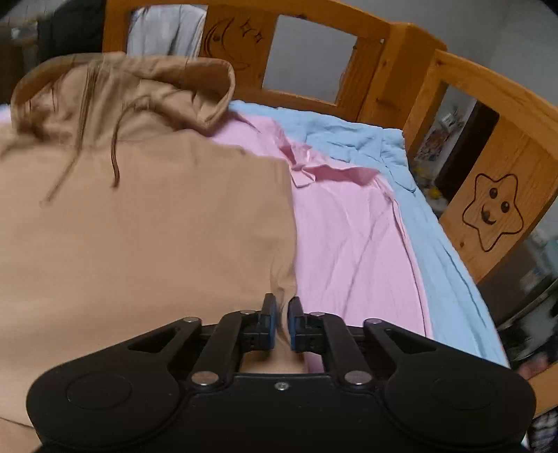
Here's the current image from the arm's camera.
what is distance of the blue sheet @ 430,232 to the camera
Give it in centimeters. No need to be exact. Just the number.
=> 30
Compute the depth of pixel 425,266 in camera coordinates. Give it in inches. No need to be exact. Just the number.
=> 10
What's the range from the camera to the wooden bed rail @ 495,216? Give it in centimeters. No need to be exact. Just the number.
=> 25
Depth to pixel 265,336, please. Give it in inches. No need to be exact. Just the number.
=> 4
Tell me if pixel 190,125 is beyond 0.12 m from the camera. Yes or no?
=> yes
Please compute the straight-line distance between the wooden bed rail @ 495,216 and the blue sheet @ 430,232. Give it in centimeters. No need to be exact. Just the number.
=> 9
